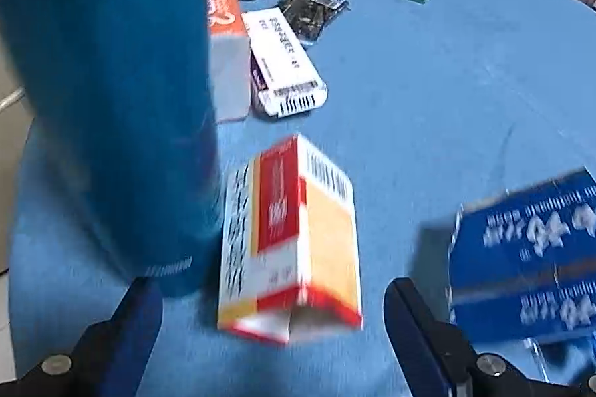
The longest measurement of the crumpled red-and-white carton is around 9.7 centimeters.
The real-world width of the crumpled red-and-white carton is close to 6.0 centimeters.
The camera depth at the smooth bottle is 8.8 centimeters.
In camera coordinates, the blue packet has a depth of 14.8 centimeters.
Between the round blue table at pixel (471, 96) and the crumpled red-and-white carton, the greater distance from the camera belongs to the round blue table.
